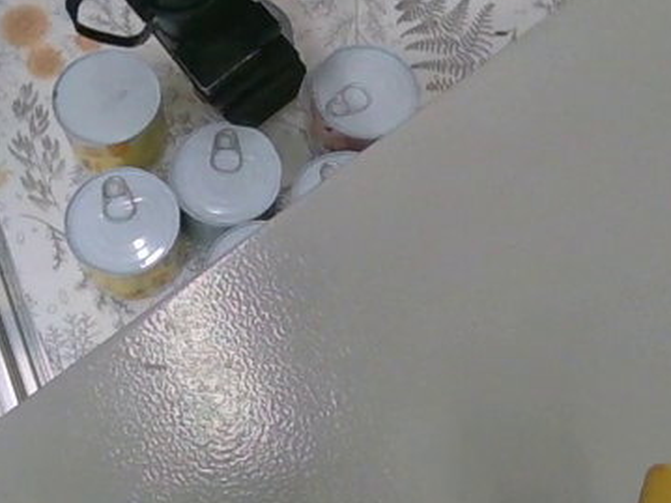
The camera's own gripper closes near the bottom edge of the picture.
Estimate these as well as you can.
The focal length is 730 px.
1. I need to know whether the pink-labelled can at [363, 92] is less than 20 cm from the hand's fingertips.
nope
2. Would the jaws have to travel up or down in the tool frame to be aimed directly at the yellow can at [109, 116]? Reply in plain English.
Move down.
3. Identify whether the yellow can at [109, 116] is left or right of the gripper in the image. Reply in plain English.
For the yellow can at [109, 116], it's left.
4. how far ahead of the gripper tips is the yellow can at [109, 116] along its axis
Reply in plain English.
Around 41.4 cm to go.
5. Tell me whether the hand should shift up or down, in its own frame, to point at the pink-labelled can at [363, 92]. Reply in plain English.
You'd move down.
